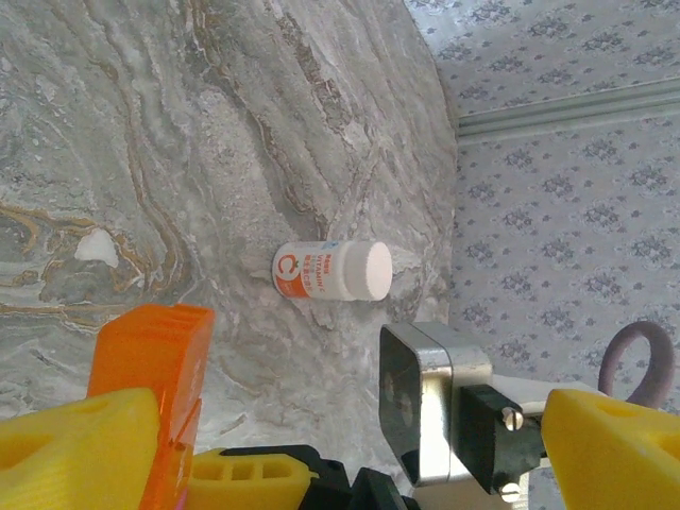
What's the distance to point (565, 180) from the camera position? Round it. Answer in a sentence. Measured from the camera, point (565, 180) is 0.72 metres away.
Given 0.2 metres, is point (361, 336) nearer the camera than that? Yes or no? No.
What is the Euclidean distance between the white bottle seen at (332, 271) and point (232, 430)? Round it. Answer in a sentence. Measured point to point, the white bottle seen at (332, 271) and point (232, 430) are 0.13 metres apart.
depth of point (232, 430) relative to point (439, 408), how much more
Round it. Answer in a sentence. Relative to point (439, 408), point (232, 430) is further back by 0.16 metres.
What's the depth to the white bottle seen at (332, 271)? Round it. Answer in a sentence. The photo places the white bottle seen at (332, 271) at a depth of 0.29 metres.
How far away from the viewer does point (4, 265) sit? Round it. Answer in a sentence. Measured from the camera, point (4, 265) is 0.17 metres away.
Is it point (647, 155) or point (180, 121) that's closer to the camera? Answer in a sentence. Between point (180, 121) and point (647, 155), the nearer to the camera turns out to be point (180, 121).
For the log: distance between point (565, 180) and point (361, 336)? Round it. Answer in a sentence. From point (565, 180) to point (361, 336) it is 0.51 metres.
